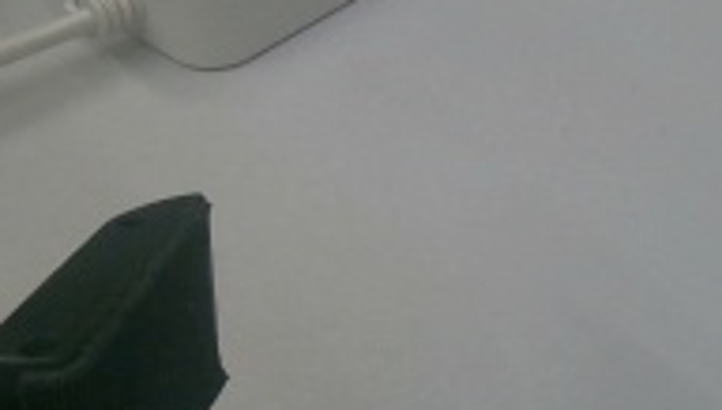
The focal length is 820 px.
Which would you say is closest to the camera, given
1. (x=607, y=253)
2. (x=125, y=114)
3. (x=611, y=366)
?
(x=611, y=366)

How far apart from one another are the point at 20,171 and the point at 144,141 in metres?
0.034

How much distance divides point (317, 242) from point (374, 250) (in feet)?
0.048

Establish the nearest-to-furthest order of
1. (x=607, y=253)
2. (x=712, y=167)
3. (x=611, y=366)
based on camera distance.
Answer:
(x=611, y=366)
(x=607, y=253)
(x=712, y=167)

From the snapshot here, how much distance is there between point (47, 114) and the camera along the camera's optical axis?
24.7 centimetres

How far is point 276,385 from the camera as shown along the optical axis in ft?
0.590

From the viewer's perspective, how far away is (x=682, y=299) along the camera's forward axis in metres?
0.192

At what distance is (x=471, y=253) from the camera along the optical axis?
0.672ft

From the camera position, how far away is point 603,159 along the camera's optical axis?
22.8cm

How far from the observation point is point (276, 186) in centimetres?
22.4

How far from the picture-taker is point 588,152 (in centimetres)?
23.0

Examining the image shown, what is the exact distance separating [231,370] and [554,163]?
0.106 metres

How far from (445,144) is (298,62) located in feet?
0.199

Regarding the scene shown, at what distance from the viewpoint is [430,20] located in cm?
27.9

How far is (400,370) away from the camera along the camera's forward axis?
0.181 m

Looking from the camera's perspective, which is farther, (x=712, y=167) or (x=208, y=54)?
(x=208, y=54)

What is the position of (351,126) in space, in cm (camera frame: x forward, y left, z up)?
(24.1, 0.2, 2.3)

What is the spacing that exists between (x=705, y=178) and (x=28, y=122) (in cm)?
19.5

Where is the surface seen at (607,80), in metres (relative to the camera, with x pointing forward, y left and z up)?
(0.253, -0.078, 0.039)

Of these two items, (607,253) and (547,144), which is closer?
(607,253)

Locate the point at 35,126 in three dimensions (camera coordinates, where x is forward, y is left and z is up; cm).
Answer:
(24.4, 9.5, 2.3)

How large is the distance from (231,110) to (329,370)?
0.320 ft

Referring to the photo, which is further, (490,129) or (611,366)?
(490,129)
